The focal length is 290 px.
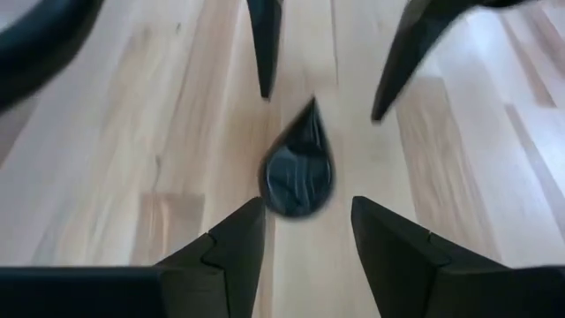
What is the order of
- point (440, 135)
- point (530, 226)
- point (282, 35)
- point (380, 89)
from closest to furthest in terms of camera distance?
point (380, 89) < point (530, 226) < point (440, 135) < point (282, 35)

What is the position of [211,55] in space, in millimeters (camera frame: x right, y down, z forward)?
(-61, -89, 238)

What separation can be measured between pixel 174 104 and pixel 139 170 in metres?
0.057

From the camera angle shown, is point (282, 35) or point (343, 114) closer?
point (343, 114)

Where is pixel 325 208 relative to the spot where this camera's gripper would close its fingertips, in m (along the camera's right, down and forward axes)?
(0.015, 0.010, 0.067)

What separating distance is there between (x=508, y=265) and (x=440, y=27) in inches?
5.48

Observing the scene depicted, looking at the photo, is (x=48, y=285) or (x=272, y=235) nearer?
(x=48, y=285)

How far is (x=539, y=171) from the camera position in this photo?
19.7 cm

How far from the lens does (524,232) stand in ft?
0.573

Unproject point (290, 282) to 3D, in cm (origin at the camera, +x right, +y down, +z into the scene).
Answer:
(0.4, 6.5, 15.5)

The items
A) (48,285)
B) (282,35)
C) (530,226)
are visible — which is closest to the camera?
(48,285)

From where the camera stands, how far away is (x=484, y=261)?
6.1 cm

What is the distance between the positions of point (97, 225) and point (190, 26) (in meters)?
0.183

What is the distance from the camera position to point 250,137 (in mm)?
200

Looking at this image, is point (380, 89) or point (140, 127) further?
point (140, 127)

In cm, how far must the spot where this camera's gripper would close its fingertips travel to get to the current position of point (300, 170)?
7.4

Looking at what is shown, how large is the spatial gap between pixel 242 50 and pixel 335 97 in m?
0.090

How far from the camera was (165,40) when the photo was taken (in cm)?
24.5

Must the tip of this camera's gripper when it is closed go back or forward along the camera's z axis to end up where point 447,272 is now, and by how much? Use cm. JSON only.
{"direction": "back", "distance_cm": 5.4}

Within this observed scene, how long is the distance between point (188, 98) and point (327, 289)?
0.533 ft

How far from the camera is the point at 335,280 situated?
0.157 m

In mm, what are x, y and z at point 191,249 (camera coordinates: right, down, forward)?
(-21, 20, 66)

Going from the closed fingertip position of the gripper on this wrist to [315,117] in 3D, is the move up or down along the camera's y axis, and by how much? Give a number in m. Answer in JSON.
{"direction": "up", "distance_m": 0.051}

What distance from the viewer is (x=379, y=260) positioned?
0.083m

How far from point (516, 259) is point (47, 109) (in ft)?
1.063

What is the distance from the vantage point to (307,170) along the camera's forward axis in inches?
7.21

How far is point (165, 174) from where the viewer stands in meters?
0.183
